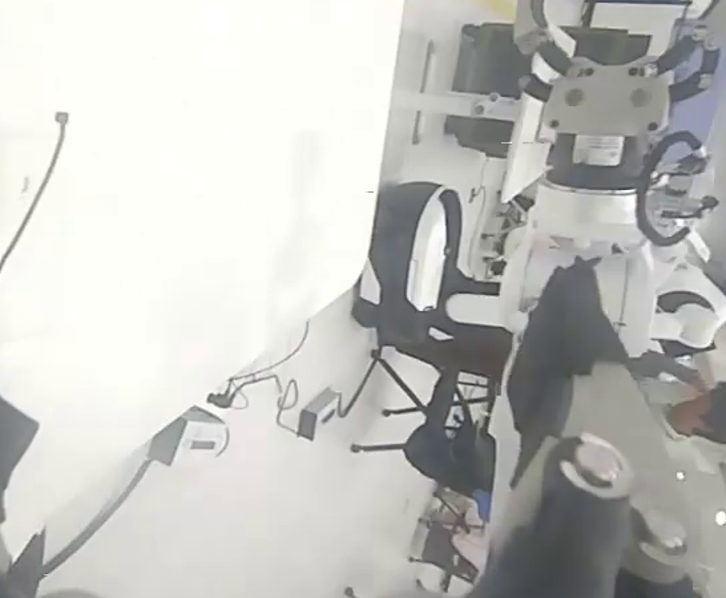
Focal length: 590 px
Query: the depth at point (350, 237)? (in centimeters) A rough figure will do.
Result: Roughly 70 cm.
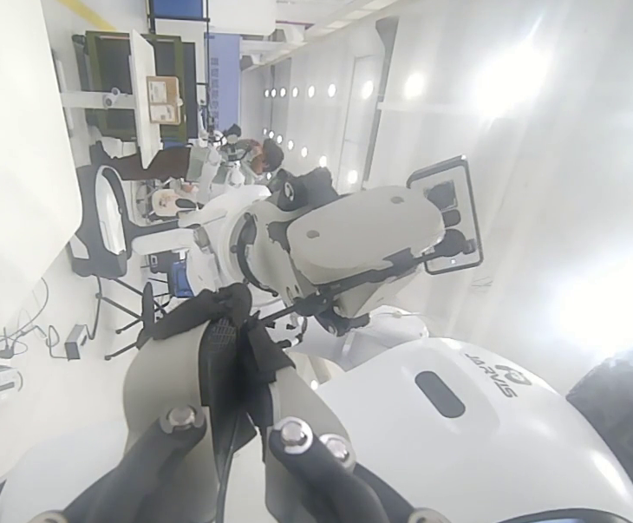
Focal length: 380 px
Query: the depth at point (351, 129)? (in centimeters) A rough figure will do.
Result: Roughly 639 cm.
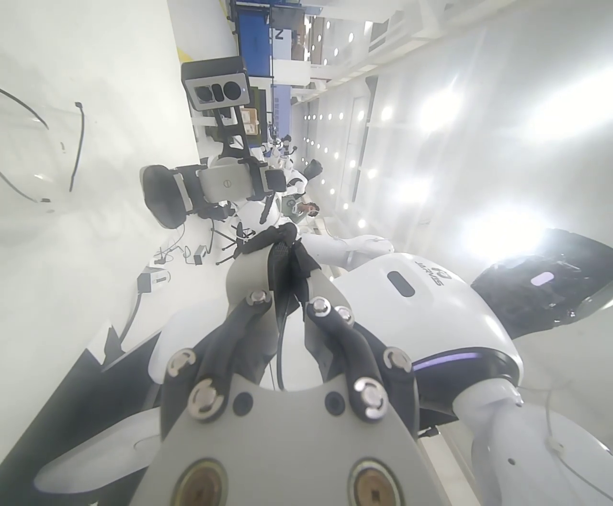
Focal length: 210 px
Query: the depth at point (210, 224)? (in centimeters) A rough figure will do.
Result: Roughly 301 cm.
